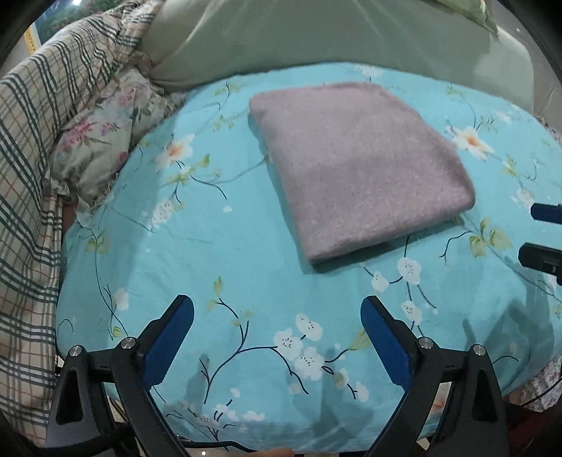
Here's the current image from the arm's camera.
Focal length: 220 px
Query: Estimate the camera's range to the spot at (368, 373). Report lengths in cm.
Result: The depth is 14 centimeters.
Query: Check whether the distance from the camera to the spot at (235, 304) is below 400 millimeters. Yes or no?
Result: yes
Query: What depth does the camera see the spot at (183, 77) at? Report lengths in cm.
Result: Maybe 46 centimeters.
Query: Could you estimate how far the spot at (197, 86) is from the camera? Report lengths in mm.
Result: The camera is 489 millimeters from the spot at (197, 86).
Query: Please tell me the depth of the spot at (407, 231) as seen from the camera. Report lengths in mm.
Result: About 188 millimeters.
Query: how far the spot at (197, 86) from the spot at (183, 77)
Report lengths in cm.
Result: Just about 6 centimeters.
